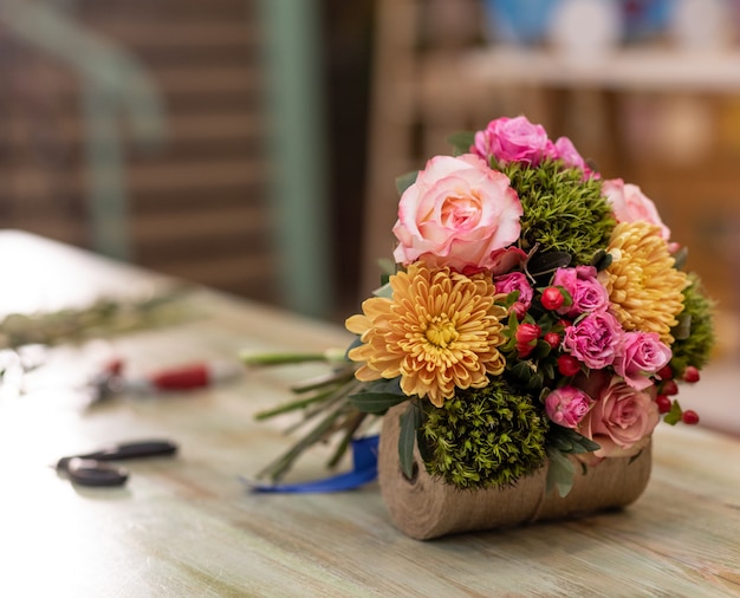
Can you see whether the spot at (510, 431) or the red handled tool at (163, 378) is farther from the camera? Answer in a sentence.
My answer is the red handled tool at (163, 378).
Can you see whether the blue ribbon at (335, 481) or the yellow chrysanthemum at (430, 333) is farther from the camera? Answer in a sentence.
My answer is the blue ribbon.
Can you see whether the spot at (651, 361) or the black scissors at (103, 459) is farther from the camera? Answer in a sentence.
My answer is the black scissors at (103, 459).
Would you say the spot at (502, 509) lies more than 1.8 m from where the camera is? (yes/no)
No.
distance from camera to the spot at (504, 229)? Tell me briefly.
Looks like 1.137 m.
